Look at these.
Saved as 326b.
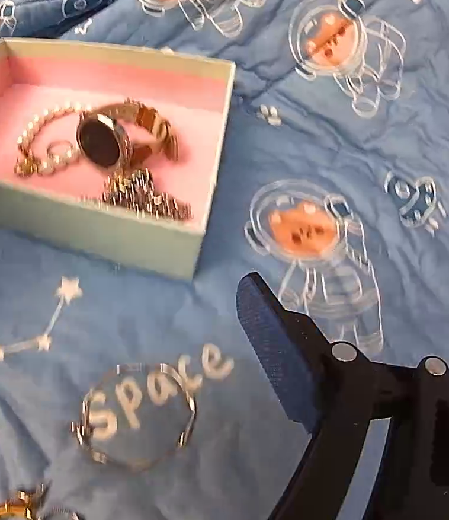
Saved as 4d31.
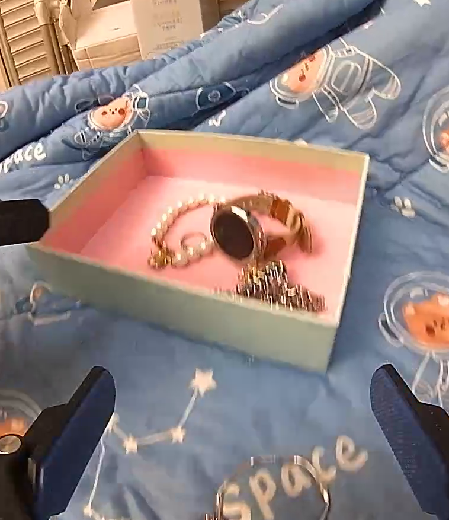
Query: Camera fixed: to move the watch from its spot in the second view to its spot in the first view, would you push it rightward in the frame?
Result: No.
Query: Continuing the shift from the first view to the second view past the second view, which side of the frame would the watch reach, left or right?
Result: Right.
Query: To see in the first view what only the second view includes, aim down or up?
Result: Up.
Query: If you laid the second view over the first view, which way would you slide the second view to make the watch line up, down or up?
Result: Up.
